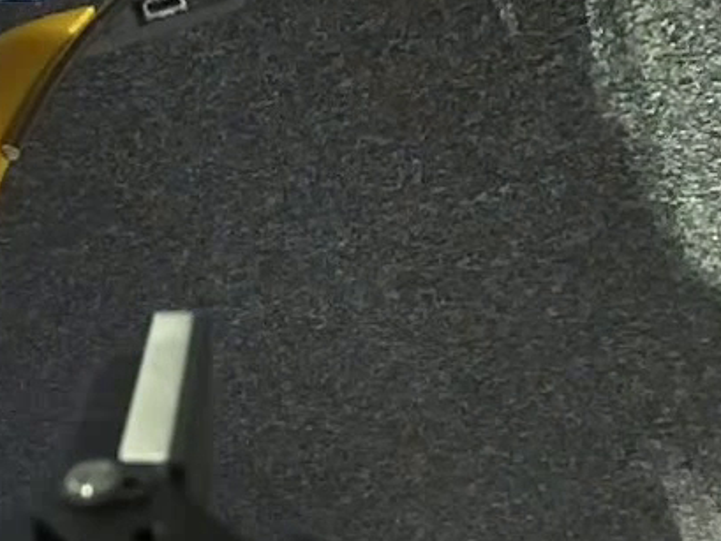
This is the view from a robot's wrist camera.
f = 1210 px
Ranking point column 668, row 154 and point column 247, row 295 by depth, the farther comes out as point column 247, row 295.
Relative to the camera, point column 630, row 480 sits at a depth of 1.62 m.
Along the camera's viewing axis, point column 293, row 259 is 1.50 m out.
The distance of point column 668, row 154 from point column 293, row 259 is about 0.47 m.
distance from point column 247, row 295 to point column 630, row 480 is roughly 0.56 m
